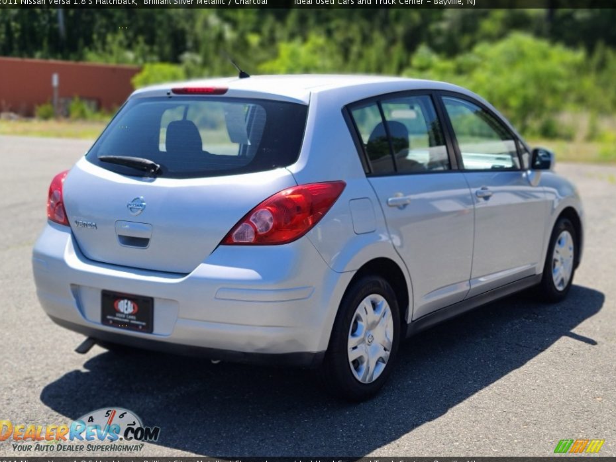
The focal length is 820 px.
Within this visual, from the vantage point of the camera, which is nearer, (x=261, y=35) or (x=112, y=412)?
(x=112, y=412)

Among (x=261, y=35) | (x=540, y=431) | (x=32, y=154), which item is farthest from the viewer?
(x=261, y=35)

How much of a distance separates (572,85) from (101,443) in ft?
85.2

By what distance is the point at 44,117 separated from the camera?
23350 mm

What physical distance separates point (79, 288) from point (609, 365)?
321 centimetres

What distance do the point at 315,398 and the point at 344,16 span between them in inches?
2077

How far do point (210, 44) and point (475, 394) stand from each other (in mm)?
25545

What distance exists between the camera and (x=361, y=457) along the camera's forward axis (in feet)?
12.2

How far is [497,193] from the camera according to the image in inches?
214

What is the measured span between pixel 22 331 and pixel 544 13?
61175 mm

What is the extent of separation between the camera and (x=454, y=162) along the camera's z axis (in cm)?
518

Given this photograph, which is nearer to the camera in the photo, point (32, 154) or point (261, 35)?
point (32, 154)

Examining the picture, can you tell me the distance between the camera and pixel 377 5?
2282 inches

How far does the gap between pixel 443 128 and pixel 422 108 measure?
0.63 feet

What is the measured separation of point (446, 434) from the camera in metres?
3.98

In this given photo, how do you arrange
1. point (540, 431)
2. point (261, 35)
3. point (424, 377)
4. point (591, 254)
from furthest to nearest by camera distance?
point (261, 35) > point (591, 254) > point (424, 377) > point (540, 431)

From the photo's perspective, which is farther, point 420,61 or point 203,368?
point 420,61

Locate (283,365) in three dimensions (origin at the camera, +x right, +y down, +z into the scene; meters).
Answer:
(-0.12, 0.66, 3.98)

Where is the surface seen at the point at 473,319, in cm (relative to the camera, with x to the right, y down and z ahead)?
(125, 66, 613)

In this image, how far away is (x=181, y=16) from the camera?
19918mm

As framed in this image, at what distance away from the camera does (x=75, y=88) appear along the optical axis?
21.5 metres

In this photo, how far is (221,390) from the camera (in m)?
4.58

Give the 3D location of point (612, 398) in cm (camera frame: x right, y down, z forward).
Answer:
(167, 92, 448)
